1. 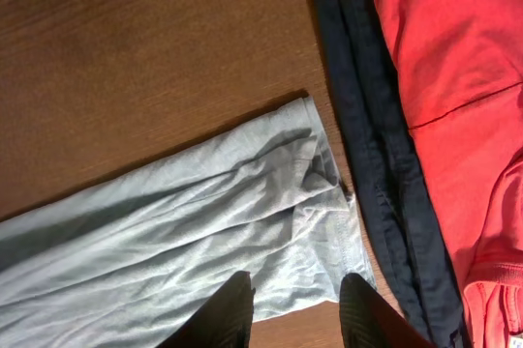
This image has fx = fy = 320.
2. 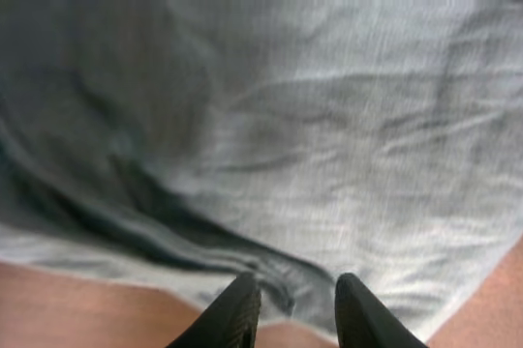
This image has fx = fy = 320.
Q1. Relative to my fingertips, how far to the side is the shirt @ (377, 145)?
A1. 0.035 meters right

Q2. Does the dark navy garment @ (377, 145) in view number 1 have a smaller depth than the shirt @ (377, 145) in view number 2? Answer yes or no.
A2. no

